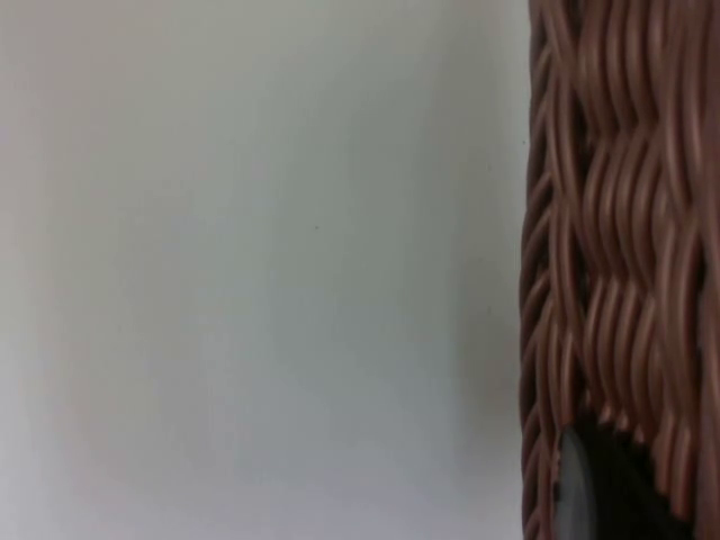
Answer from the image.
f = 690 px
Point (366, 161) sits 30.8 centimeters from the camera.
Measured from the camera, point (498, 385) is 34.1 centimeters away.
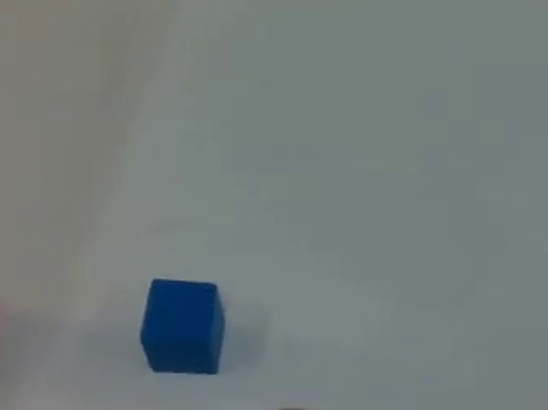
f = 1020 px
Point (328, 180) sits 51.0 centimeters from the camera.
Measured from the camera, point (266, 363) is 44.4 centimeters away.
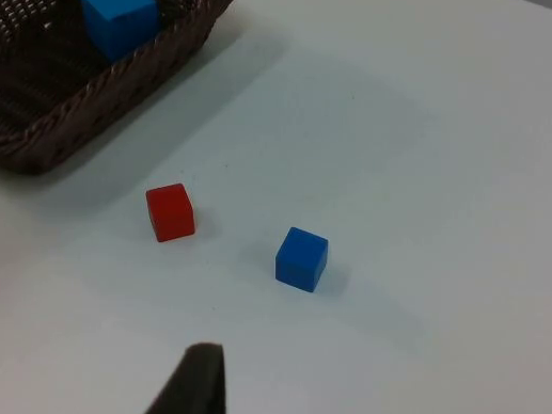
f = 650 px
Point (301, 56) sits 63.1 centimeters from the camera.
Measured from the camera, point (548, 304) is 45.5 centimeters away.
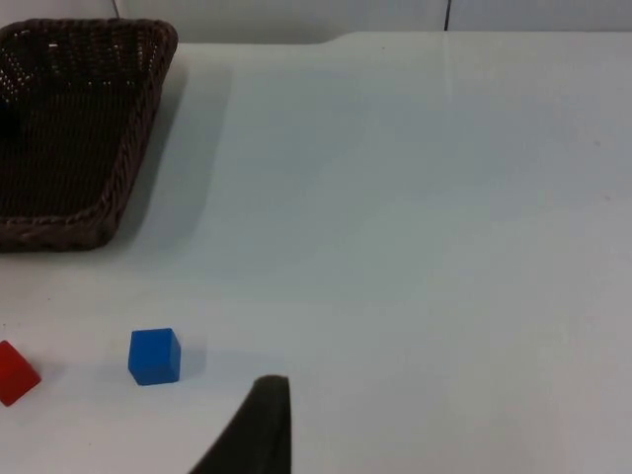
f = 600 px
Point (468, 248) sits 50.4 centimeters from the camera.
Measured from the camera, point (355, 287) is 48.2 centimeters away.
